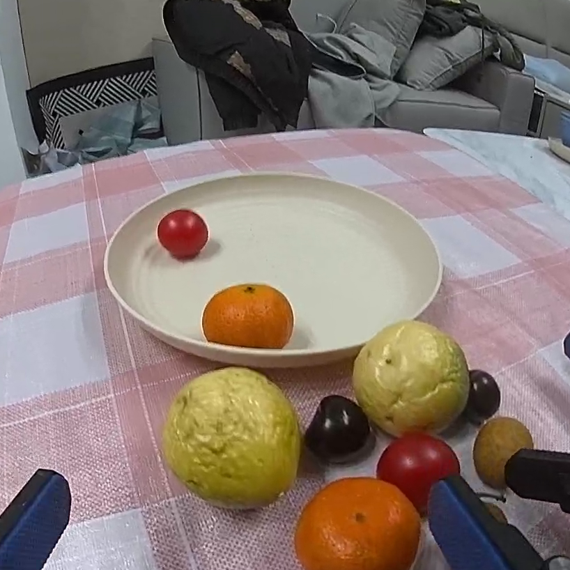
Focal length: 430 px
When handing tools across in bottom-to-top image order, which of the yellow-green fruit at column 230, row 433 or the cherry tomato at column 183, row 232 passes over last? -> The cherry tomato.
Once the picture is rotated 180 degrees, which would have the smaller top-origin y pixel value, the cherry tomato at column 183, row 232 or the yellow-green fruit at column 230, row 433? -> The yellow-green fruit.
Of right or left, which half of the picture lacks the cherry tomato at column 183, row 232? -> Right.
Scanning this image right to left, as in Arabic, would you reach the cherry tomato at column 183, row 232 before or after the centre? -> After.
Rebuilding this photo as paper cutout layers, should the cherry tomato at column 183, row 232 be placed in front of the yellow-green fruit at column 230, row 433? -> No.
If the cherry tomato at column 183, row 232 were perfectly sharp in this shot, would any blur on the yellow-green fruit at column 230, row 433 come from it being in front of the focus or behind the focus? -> In front of the focus.
